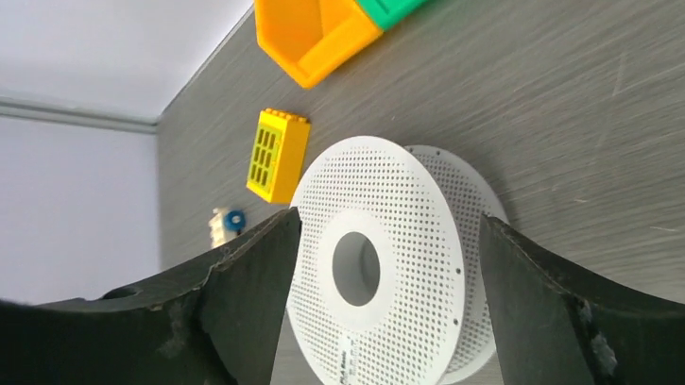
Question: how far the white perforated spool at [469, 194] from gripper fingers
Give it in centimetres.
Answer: Roughly 17.5 centimeters

